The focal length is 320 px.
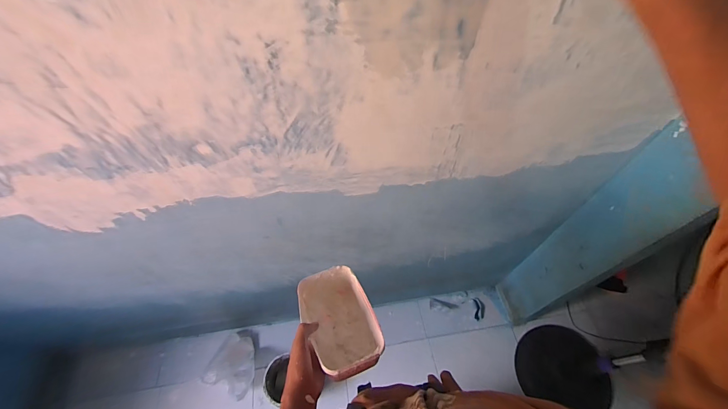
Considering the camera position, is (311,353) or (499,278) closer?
(311,353)

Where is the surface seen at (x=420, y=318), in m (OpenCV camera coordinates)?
(0.278, 0.559, 1.566)

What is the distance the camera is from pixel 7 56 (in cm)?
38.4

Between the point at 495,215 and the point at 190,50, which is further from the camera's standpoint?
the point at 495,215

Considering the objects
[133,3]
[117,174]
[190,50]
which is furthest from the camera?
[117,174]

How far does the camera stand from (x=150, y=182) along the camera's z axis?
0.606m

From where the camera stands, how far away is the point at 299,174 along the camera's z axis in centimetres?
65.7

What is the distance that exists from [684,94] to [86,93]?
658mm

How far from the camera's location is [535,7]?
434 millimetres

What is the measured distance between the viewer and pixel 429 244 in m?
1.103

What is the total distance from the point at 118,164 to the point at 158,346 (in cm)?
136.7

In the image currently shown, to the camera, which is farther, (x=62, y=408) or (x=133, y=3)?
(x=62, y=408)

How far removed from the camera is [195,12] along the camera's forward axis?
1.230 feet

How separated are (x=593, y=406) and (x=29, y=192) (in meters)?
1.828

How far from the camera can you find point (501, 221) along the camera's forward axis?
1101mm

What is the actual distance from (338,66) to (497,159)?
1.475 ft

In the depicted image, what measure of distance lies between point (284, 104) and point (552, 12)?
407mm

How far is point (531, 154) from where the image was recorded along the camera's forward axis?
2.423 feet

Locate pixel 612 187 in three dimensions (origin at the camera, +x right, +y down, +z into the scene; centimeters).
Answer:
(68.3, -4.5, 88.2)

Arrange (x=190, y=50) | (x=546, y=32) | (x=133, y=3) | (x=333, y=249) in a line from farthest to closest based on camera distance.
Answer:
1. (x=333, y=249)
2. (x=546, y=32)
3. (x=190, y=50)
4. (x=133, y=3)

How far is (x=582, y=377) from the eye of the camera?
131.6 cm

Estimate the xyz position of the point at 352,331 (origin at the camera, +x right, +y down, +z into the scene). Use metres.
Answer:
(-0.021, 0.245, 0.620)

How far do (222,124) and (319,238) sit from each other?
0.476 metres
